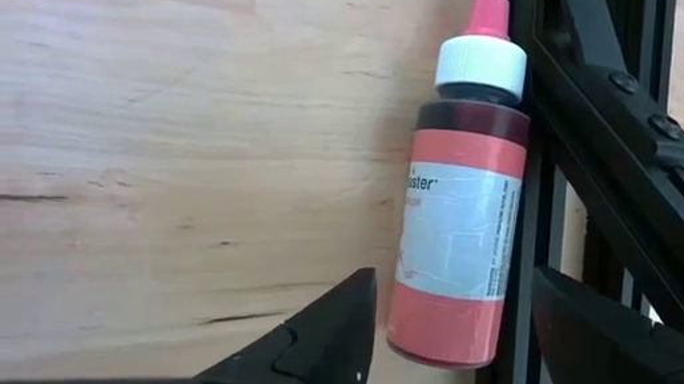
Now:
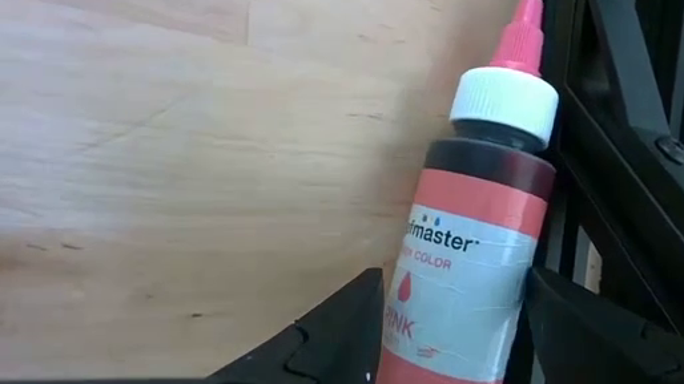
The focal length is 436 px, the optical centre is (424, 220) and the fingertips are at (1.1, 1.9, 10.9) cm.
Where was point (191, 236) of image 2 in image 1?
[218, 177]
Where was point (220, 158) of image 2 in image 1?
[239, 112]
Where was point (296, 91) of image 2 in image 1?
[298, 54]
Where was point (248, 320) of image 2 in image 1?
[269, 249]
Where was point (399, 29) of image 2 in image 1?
out of view
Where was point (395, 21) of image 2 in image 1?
out of view
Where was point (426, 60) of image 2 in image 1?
[410, 22]
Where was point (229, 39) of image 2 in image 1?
[239, 10]
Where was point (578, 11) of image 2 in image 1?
out of view
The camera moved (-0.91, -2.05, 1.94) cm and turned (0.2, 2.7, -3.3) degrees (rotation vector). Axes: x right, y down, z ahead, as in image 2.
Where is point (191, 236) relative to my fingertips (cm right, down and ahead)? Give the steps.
Match in image 1: (218, 177)
Lens distortion: small
With the camera's turn undone = (218, 177) rotated by (-0.2, -2.7, 3.3) degrees = (195, 165)
Disparity in y = 165 − 236 = -71 px
Pixels from centre = 165 − 220 = -55 px
Depth = (focal length × move down − pixels from centre × move ahead) ÷ disparity = (436 × (-2.05) − (-55) × 1.94) ÷ (-71) = (-893.8 − (-106.7)) ÷ (-71) = -787.1 ÷ (-71) = 11.1 cm
Right of the camera = (x − centre x) × depth ÷ focal length = (191 − 424) × 11.1 ÷ 436 = -5.9 cm
Down from the camera = (y − centre y) × depth ÷ focal length = (236 − 220) × 11.1 ÷ 436 = 0.4 cm
Offset = (right, down, depth) − fingertips = (-5.9, 0.4, 11.1) − (1.1, 1.9, 10.9) = (-7.0, -1.5, 0.2) cm
Is that point where the fingertips would close? no
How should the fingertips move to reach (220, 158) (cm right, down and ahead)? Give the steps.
Match in image 1: (239, 112)
Lens distortion: small
With the camera's turn undone = (239, 112) rotated by (-0.2, -2.7, 3.3) degrees = (221, 100)
Disparity in y = 100 − 158 = -58 px
Pixels from centre = 100 − 220 = -120 px
Depth = (focal length × move down − pixels from centre × move ahead) ÷ disparity = (436 × (-2.05) − (-120) × 1.94) ÷ (-58) = (-893.8 − (-232.8)) ÷ (-58) = -661 ÷ (-58) = 11.4 cm
Right of the camera = (x − centre x) × depth ÷ focal length = (220 − 424) × 11.4 ÷ 436 = -5.3 cm
Down from the camera = (y − centre y) × depth ÷ focal length = (158 − 220) × 11.4 ÷ 436 = -1.6 cm
Offset = (right, down, depth) − fingertips = (-5.3, -1.6, 11.4) − (1.1, 1.9, 10.9) = (-6.4, -3.5, 0.5) cm
Is that point where the fingertips would close? no
